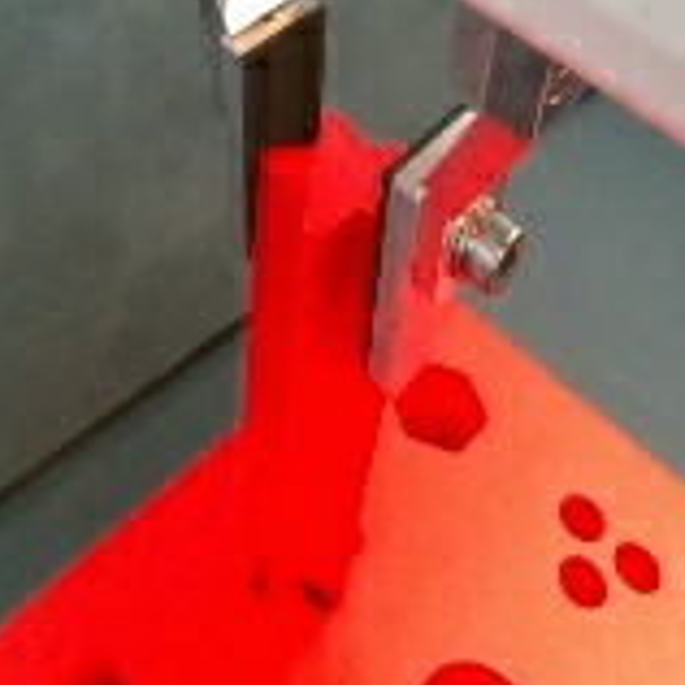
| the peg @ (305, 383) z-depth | 0.152m |
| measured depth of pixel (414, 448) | 0.238m |
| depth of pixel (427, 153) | 0.115m |
